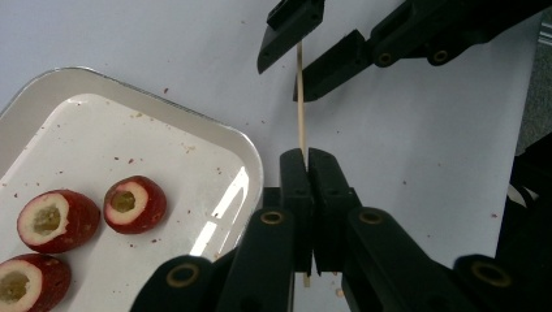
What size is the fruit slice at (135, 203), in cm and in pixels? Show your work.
True span ≈ 2.8 cm
Edge pixels: (135, 176), (135, 233)
Apparent span = 233 - 176 = 57 px
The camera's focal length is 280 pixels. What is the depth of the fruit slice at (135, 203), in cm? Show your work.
Distance from the camera = focal length * true span / apparent span = 280 * 2.8 / 57 = 13.8 cm
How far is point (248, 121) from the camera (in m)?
0.17
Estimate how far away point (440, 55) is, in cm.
12.4
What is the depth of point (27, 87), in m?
0.16
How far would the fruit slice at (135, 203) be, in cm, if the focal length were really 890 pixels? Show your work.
Distance from the camera = focal length * true span / apparent span = 890 * 2.8 / 57 = 43.7 cm
